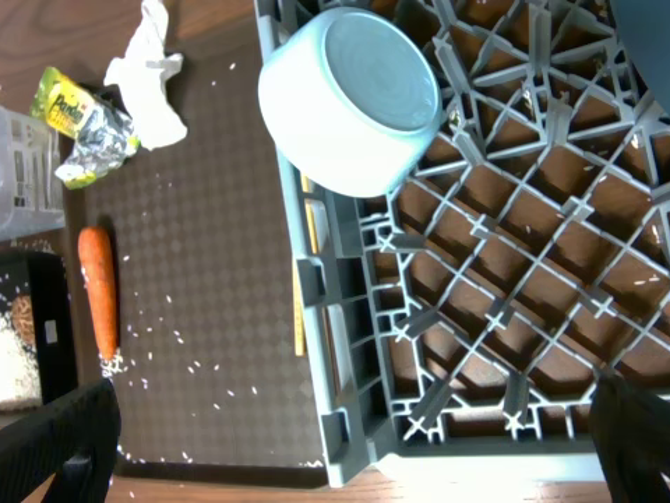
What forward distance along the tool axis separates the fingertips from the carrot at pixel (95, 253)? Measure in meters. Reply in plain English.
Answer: Projected onto the approach axis, the distance from the fingertips to the carrot at pixel (95, 253) comes to 0.331 m.
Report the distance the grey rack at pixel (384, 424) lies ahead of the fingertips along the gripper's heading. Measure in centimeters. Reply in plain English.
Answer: Along where the gripper points, the separation between its tips and the grey rack at pixel (384, 424) is 17.7 cm.
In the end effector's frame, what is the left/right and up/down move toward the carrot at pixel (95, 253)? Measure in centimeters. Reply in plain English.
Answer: Aligning the claw with the carrot at pixel (95, 253) in the gripper's own frame takes 26.5 cm left and 11.8 cm down.
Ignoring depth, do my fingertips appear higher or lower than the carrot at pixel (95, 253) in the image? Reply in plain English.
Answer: In the image, the fingertips appear lower than the carrot at pixel (95, 253).
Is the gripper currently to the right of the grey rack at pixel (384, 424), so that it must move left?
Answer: No.
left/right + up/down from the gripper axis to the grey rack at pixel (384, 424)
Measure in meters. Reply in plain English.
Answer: The alignment correction needed for the grey rack at pixel (384, 424) in the gripper's own frame is 0.017 m right and 0.183 m down.
